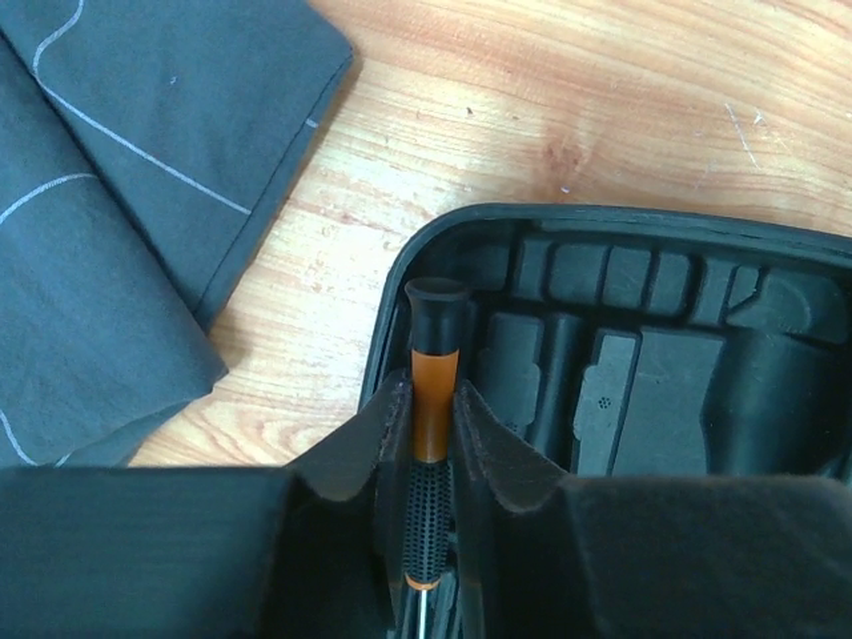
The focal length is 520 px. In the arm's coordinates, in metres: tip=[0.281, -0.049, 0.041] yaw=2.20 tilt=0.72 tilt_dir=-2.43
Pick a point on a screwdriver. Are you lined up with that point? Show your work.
Screwdriver: at (435, 298)
Going straight down, the gripper lands at: (431, 388)
Gap right in the image ≈ 0.003 m
Gap up in the image ≈ 0.029 m
Image right, in the arm's axes = (cos(yaw), sin(yaw)) = (cos(2.20), sin(2.20)) = (-0.589, 0.808)
Image up, in the arm's axes = (-sin(yaw), cos(yaw)) = (-0.808, -0.589)
Move = gap right × image right + gap up × image up = 0.003 × (-0.589, 0.808) + 0.029 × (-0.808, -0.589) = (-0.025, -0.015) m
Target = tip + move = (0.281, -0.049) + (-0.025, -0.015) = (0.256, -0.064) m
Length of the move = √((-0.025)² + (-0.015)²) = 0.029 m
Lined up (within 0.02 m)? 0.029 ≥ 0.02, so no
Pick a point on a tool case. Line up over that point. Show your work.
Tool case: at (652, 438)
Going straight down, the gripper lands at: (431, 388)
Gap right in the image ≈ 0.067 m
Gap up in the image ≈ -0.017 m
Image right, in the arm's axes = (cos(yaw), sin(yaw)) = (cos(2.20), sin(2.20)) = (-0.589, 0.808)
Image up, in the arm's axes = (-sin(yaw), cos(yaw)) = (-0.808, -0.589)
Move = gap right × image right + gap up × image up = 0.067 × (-0.589, 0.808) + (-0.017) × (-0.808, -0.589) = (-0.026, 0.064) m
Target = tip + move = (0.281, -0.049) + (-0.026, 0.064) = (0.255, 0.015) m
Length of the move = √((-0.026)² + 0.064²) = 0.069 m
Lined up before the move (within 0.02 m)? 0.069 ≥ 0.02, so no
